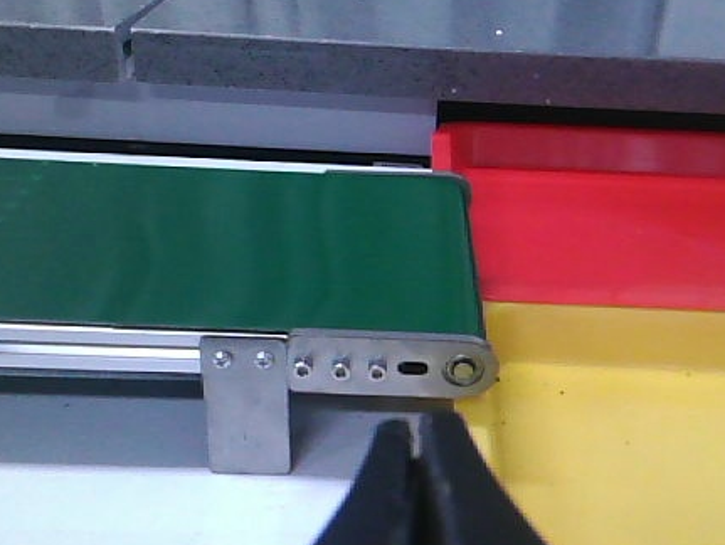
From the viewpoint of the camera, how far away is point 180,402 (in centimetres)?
39.2

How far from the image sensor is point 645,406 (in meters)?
0.39

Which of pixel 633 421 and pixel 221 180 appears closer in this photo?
pixel 633 421

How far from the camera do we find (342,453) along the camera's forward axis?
14.36 inches

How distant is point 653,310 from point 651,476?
9.0 centimetres

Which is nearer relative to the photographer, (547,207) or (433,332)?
(433,332)

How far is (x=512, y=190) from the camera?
0.59m

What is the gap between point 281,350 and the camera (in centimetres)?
32.1

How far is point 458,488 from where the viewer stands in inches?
3.65

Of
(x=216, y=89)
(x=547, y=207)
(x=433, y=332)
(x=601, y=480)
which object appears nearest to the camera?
(x=433, y=332)

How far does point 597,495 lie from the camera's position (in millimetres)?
340

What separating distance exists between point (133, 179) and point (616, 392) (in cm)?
26.7

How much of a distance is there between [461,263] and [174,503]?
15.6 centimetres

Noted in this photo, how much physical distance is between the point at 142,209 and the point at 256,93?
22.4 centimetres

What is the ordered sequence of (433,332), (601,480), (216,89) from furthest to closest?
(216,89)
(601,480)
(433,332)

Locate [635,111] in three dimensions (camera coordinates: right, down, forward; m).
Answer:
(0.204, -0.120, 0.609)

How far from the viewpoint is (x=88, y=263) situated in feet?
1.19

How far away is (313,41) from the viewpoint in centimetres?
58.2

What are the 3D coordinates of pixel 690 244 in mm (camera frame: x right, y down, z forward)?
(213, -18, 527)

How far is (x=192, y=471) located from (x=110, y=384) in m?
0.07

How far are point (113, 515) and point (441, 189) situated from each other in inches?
8.70

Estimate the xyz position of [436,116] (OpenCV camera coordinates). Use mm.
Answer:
(55, -115, 609)

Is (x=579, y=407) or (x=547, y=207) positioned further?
(x=547, y=207)
